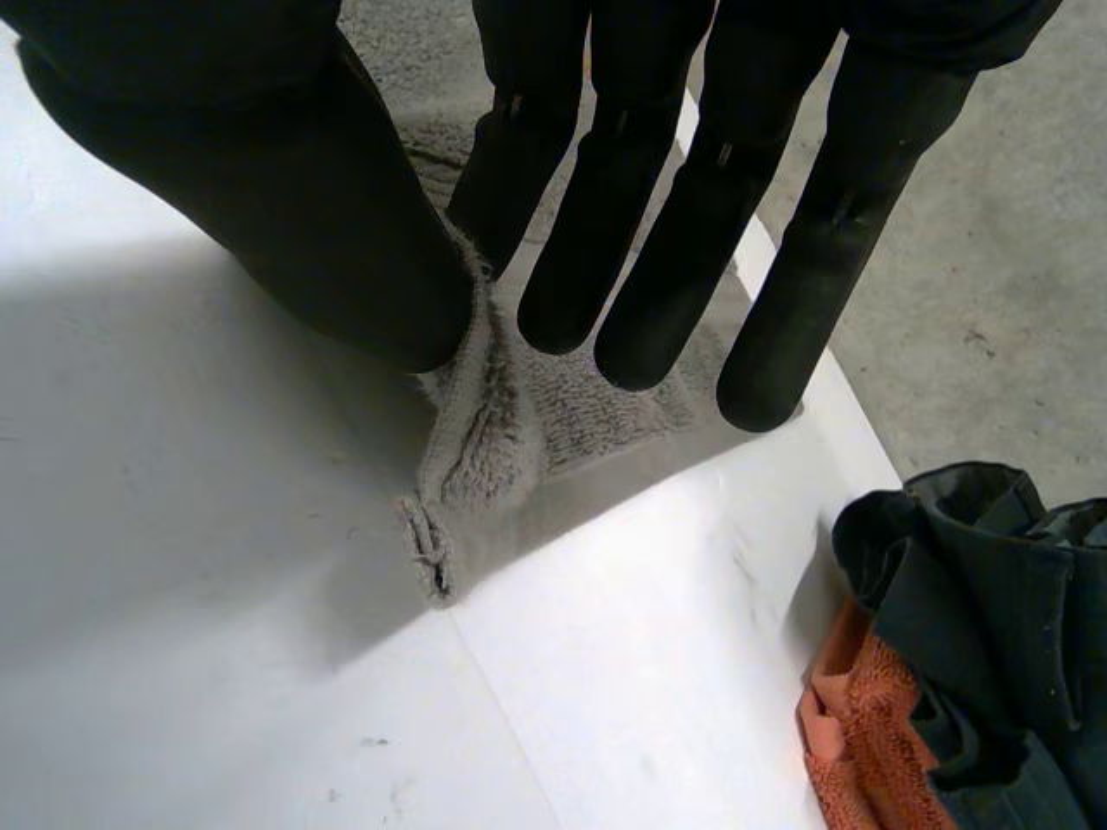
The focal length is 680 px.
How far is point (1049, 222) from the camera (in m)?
0.521
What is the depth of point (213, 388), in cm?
14.9
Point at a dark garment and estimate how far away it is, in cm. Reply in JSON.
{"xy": [981, 583], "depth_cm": 24.5}
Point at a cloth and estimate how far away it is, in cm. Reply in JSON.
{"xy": [867, 759], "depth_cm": 26.2}
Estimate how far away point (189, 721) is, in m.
0.119
